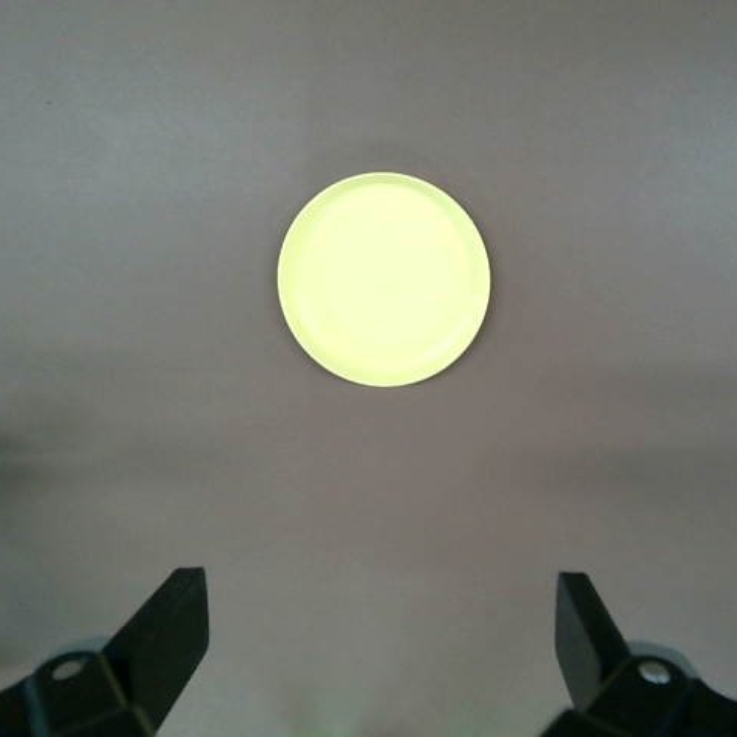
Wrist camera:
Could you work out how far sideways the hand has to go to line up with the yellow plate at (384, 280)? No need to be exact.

left 2 cm

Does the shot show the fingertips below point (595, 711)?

no

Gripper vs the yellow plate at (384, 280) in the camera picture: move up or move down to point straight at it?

up

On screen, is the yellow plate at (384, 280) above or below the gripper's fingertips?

above

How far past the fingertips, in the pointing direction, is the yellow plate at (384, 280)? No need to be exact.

around 37 cm

